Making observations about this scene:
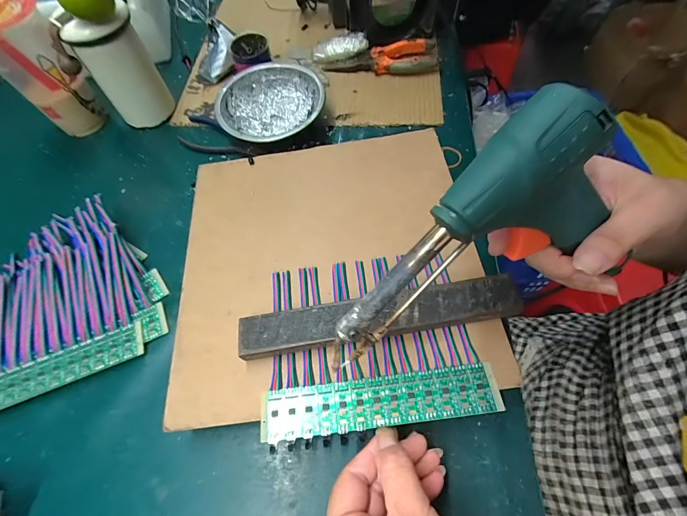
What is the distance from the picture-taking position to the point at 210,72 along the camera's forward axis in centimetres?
46.5

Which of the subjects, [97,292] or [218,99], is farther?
[218,99]

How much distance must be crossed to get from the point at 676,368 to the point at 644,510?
8.5 centimetres

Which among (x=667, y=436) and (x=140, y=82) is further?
(x=140, y=82)

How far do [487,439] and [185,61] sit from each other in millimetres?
590

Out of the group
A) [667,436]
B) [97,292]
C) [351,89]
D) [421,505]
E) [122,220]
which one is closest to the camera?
[421,505]

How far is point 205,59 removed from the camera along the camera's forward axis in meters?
0.463

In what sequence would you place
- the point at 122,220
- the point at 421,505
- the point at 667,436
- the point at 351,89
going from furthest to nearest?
the point at 351,89 → the point at 122,220 → the point at 667,436 → the point at 421,505

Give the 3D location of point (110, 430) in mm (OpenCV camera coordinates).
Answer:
(-189, 140, 273)

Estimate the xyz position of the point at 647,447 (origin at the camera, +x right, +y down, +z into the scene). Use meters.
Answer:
(0.187, 0.117, 0.208)

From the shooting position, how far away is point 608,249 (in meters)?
0.193

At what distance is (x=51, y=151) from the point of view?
1.429ft

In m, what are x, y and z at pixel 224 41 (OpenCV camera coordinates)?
(-0.155, -0.282, 0.438)

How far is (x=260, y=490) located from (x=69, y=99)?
46.9 centimetres

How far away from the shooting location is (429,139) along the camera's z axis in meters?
0.351

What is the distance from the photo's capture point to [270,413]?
0.236 meters

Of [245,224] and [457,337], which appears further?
[245,224]

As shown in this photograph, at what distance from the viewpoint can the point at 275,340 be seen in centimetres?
24.7

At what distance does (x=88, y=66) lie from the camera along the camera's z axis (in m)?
0.371

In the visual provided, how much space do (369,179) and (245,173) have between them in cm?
13.0

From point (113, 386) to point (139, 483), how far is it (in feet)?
0.271

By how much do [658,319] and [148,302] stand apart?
40.4 cm

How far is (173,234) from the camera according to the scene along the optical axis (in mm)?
363
